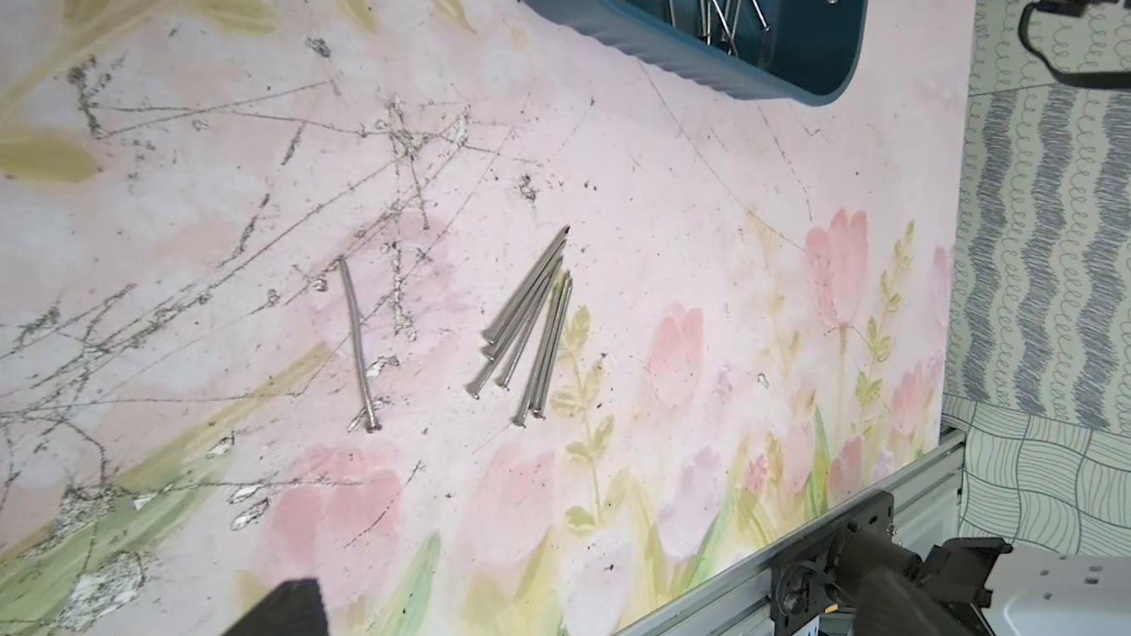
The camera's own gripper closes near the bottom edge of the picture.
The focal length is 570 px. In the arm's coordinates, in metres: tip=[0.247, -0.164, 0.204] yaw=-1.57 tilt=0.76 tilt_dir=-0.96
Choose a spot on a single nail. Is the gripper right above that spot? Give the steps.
Single nail: at (356, 343)
Where the gripper would land: (321, 391)
Offset right in the picture ≈ 0.014 m
Offset up in the picture ≈ 0.019 m
Picture right, in the arm's axes = (cos(yaw), sin(yaw)) = (cos(-1.57), sin(-1.57)) = (0.001, -1.000)
Picture up, in the arm's axes = (-sin(yaw), cos(yaw)) = (1.000, 0.001)
Move = offset right * picture right + offset up * picture up = 0.014 * (0.001, -1.000) + 0.019 * (1.000, 0.001) = (0.019, -0.014) m
Target = tip + move = (0.247, -0.164) + (0.019, -0.014) = (0.266, -0.178) m
Distance to move = sqrt(0.019^2 + (-0.014)^2) = 0.024 m
Lined up (within 0.02 m)? 0.024 >= 0.02, so no
